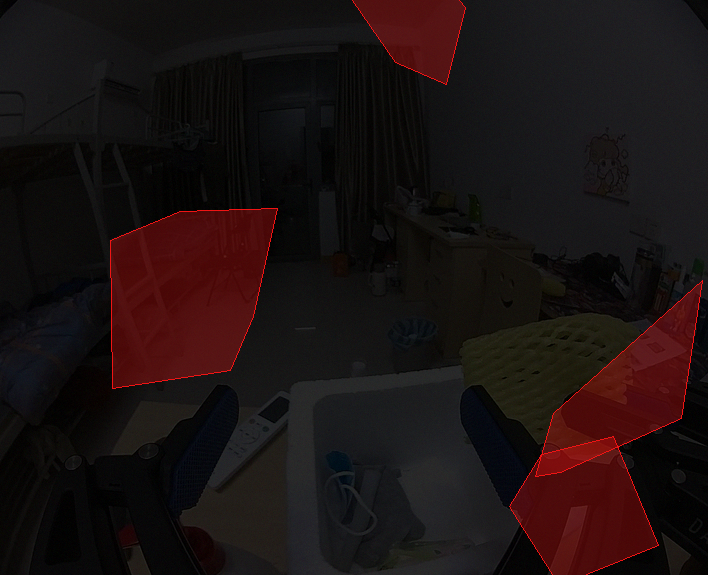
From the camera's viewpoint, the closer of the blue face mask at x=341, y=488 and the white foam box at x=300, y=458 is the white foam box.
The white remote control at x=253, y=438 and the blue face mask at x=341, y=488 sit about 0.2 m from each other.
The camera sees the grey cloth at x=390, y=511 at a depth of 0.2 m.
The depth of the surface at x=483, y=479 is 0.2 m.
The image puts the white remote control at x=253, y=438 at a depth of 0.3 m.
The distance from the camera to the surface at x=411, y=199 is 2.7 m.
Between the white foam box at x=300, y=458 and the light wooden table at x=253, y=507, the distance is 0.2 m.
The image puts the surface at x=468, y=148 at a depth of 2.2 m.
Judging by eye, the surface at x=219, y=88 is 2.7 m from the camera.
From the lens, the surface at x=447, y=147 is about 2.7 m away.
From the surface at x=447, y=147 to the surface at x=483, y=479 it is 3.0 m.
